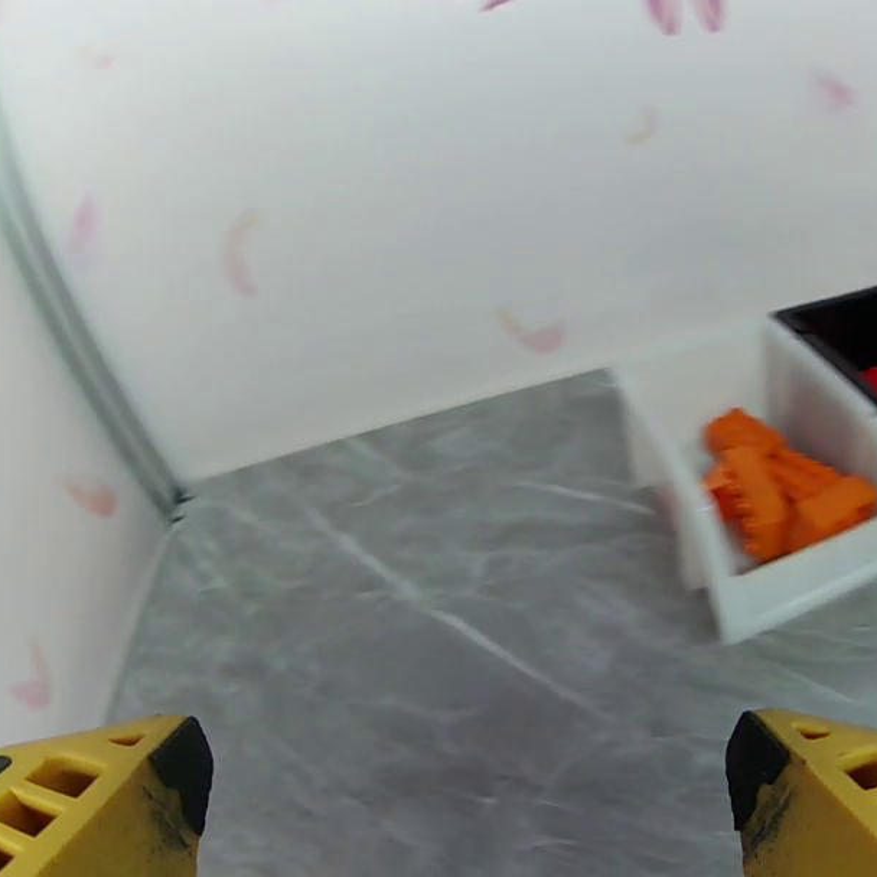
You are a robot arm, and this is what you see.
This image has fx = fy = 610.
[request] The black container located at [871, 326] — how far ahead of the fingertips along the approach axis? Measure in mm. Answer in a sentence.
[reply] In the pointing direction, the distance still to close between the jaws and the black container located at [871, 326] is 297 millimeters.
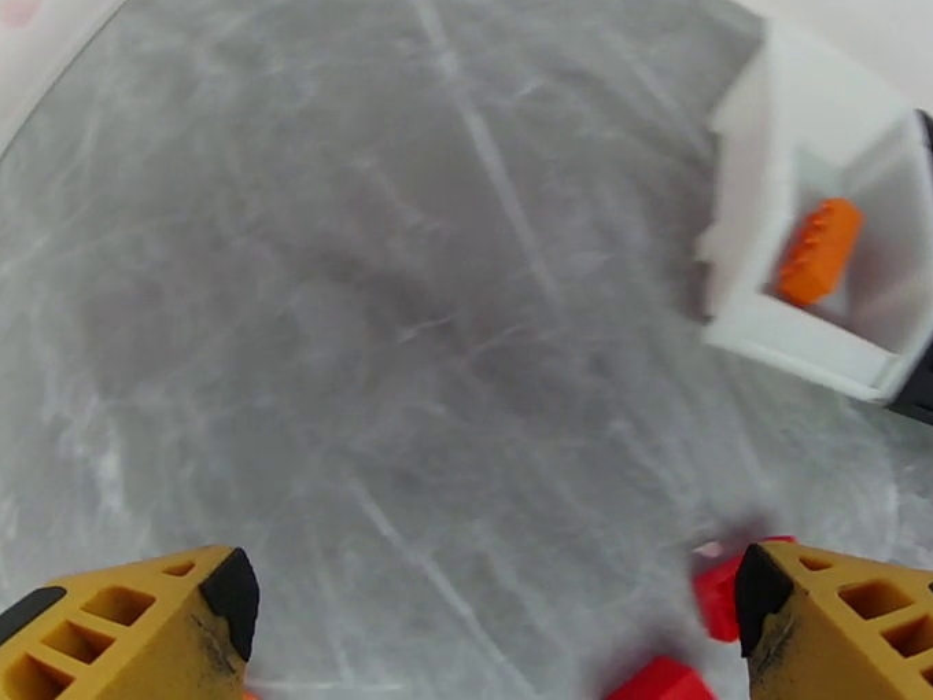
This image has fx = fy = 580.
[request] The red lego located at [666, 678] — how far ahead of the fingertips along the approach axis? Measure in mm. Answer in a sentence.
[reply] In the pointing direction, the distance still to close between the jaws and the red lego located at [666, 678] is 39 millimeters.
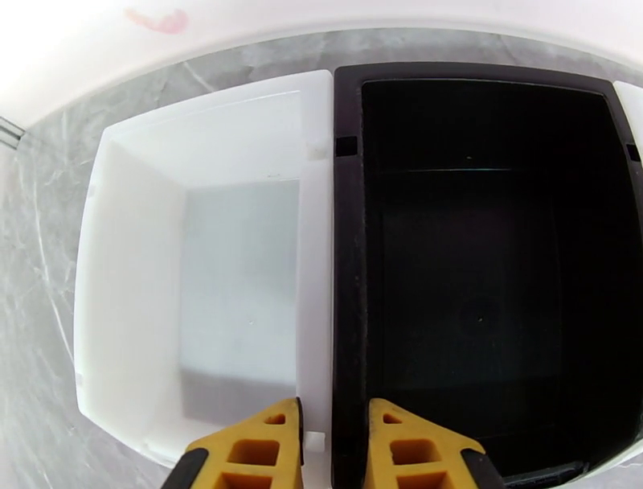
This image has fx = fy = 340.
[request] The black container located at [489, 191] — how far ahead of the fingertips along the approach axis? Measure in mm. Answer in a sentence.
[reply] In the pointing direction, the distance still to close between the jaws and the black container located at [489, 191] is 100 millimeters.
